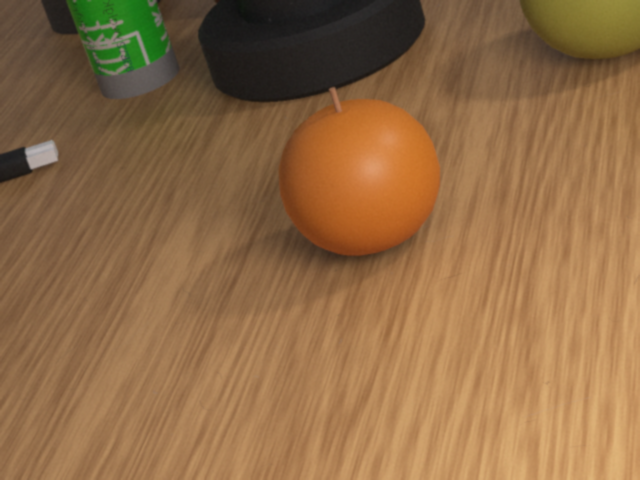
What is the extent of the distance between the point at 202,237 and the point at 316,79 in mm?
139

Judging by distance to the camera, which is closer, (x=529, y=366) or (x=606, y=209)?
(x=529, y=366)

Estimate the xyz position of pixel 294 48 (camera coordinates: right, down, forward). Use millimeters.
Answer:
(-13, -97, 855)

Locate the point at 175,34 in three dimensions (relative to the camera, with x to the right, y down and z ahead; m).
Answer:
(-0.087, -0.124, 1.018)

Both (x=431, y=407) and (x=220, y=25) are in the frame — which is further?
(x=220, y=25)

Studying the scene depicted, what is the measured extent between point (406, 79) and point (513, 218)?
0.180 metres

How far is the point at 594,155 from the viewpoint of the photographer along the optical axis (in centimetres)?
72.3

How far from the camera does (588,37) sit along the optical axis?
77.6 cm

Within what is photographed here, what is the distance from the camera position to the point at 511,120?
777 millimetres

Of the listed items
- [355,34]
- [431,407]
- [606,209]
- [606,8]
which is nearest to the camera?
[431,407]

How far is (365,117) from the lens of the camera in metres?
0.675

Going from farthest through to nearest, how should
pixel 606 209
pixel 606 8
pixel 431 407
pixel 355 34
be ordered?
pixel 355 34
pixel 606 8
pixel 606 209
pixel 431 407

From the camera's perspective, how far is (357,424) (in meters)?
0.594

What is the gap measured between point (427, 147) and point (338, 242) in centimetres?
5.3

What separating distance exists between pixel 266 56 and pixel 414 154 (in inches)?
8.16

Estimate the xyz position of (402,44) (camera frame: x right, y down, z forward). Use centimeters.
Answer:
(4.3, -10.2, 87.7)

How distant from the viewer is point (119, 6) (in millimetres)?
922

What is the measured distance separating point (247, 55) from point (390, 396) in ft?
1.010

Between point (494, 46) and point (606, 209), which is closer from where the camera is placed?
point (606, 209)

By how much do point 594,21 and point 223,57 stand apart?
0.207 meters

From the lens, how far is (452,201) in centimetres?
72.3

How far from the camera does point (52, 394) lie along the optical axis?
0.675 meters

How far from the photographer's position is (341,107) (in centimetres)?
68.6
